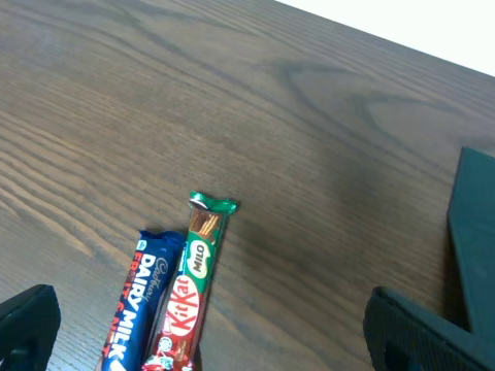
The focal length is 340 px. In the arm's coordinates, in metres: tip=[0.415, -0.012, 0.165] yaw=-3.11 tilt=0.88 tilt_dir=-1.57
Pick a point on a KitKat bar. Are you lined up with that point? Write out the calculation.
KitKat bar: pixel (175, 340)
Where the gripper would land, going straight down: (197, 324)
Error right in the image ≈ -0.015 m
Error up in the image ≈ -0.011 m
Image right, in the arm's axes = (cos(yaw), sin(yaw)) = (cos(-3.11), sin(-3.11)) = (-1.000, -0.032)
Image up, in the arm's axes = (-sin(yaw), cos(yaw)) = (0.032, -1.000)
Move = error right * image right + error up * image up = -0.015 * (-1.000, -0.032) + (-0.011) * (0.032, -1.000) = (0.015, 0.011) m
Goal = tip + move = (0.415, -0.012) + (0.015, 0.011) = (0.430, -0.001) m
Length of the move = sqrt(0.015^2 + 0.011^2) = 0.019 m
Lined up (within 0.02 m)? 0.019 < 0.02, so yes
